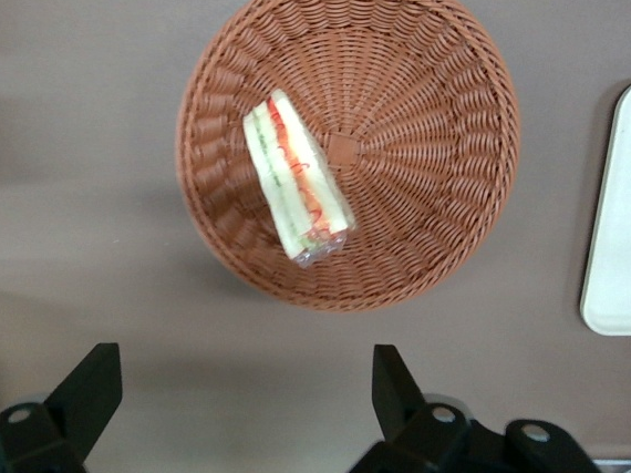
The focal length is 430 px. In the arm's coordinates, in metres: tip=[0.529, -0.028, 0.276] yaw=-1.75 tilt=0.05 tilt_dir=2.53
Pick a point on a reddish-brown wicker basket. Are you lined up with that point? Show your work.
Reddish-brown wicker basket: at (393, 74)
Spot straight below the gripper: (273, 207)
Gap right in the image ≈ 0.112 m
Gap up in the image ≈ 0.124 m
Image right, in the arm's axes = (cos(yaw), sin(yaw)) = (cos(-1.75), sin(-1.75)) = (-0.178, -0.984)
Image up, in the arm's axes = (-sin(yaw), cos(yaw)) = (0.984, -0.178)
Move = gap right × image right + gap up × image up = 0.112 × (-0.178, -0.984) + 0.124 × (0.984, -0.178) = (0.102, -0.132) m
Target = tip + move = (0.529, -0.028) + (0.102, -0.132) = (0.631, -0.160) m
Distance to move = √(0.102² + (-0.132)²) = 0.167 m
Lined up (within 0.02 m)? 0.167 ≥ 0.02, so no
